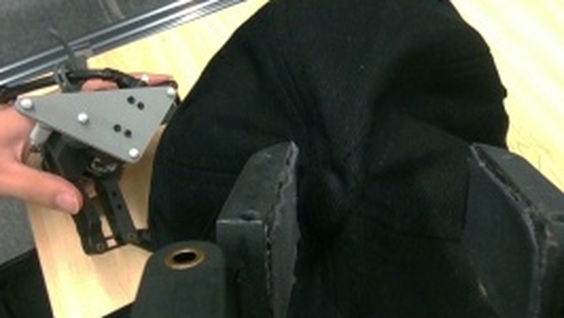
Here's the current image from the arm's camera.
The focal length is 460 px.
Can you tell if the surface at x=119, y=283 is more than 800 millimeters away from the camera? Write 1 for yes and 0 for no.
0
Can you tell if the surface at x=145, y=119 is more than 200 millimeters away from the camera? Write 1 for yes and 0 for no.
1
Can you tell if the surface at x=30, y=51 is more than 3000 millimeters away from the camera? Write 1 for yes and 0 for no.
0
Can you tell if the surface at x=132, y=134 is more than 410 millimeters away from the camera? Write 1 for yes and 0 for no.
0
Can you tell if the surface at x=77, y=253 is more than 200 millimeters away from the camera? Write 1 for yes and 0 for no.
1
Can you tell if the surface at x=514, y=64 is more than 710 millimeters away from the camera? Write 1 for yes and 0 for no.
0
